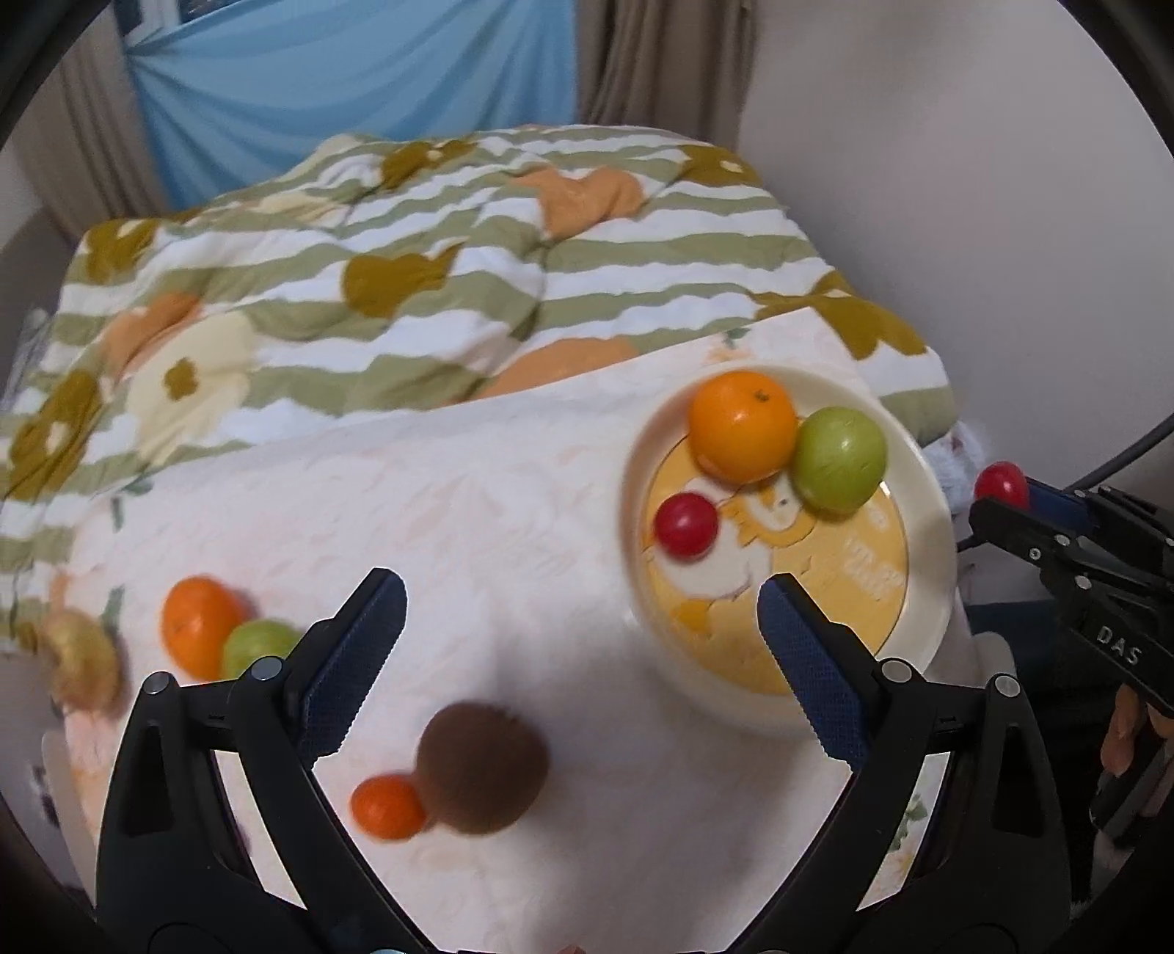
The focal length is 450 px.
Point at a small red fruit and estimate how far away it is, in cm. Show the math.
Pixel: (687, 525)
Opposite edges: (665, 552), (707, 499)
Apparent span = √((707 − 665)² + (552 − 499)²) = 68 px
Physical span ≈ 3.1 cm
Distance from the camera = focal length × physical span ÷ apparent span = 450 × 3.1 ÷ 68 = 20.5 cm
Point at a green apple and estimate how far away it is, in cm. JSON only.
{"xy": [841, 459], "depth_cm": 19.7}
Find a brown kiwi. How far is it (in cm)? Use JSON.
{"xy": [483, 767], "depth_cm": 13.4}
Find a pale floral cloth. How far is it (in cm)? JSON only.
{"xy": [441, 529], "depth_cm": 22.3}
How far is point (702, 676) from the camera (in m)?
0.171
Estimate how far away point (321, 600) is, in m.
0.198
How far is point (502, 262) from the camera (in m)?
0.541
